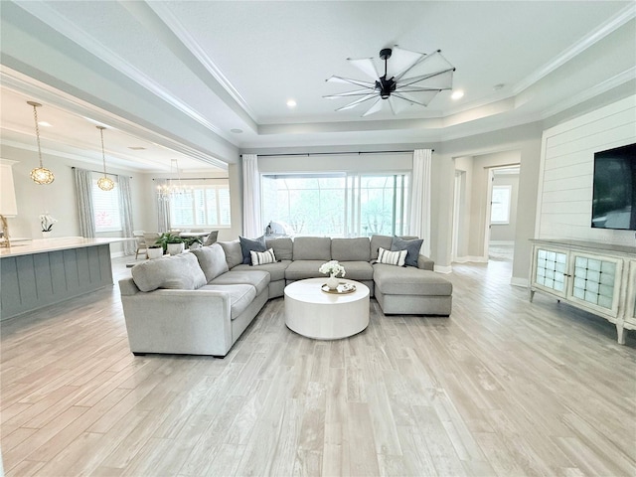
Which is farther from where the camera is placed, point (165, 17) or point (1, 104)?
point (1, 104)

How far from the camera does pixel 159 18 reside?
7.18 feet

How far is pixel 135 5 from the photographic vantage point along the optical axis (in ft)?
6.48

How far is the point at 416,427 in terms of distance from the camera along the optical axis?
1609mm

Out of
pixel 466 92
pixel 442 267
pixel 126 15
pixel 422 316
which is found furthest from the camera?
pixel 442 267

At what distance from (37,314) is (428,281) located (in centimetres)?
505

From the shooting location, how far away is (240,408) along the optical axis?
5.81ft

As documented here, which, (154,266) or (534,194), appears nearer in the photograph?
(154,266)

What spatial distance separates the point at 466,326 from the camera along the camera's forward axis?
2.99 meters

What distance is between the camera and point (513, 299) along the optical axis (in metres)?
3.87

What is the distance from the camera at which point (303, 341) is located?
2682 mm

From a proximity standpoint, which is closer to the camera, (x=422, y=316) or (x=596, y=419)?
(x=596, y=419)

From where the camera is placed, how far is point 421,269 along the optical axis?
3.76 meters

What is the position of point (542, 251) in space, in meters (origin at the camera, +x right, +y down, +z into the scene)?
(3.07, 0.18, 3.55)

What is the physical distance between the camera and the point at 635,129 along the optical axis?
2775 millimetres

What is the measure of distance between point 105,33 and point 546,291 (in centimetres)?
548

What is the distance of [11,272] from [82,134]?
10.4 feet

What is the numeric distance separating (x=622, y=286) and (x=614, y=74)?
2.32 meters

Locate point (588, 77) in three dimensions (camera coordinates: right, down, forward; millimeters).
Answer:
(3067, -1829, 2932)

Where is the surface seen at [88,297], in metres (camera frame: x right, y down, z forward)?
(-3.62, 0.94, 4.09)

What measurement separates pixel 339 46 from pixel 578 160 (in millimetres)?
3486

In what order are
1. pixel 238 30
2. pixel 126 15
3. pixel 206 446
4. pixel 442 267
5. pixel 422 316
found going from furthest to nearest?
pixel 442 267, pixel 422 316, pixel 238 30, pixel 126 15, pixel 206 446

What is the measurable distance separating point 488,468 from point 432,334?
151 centimetres
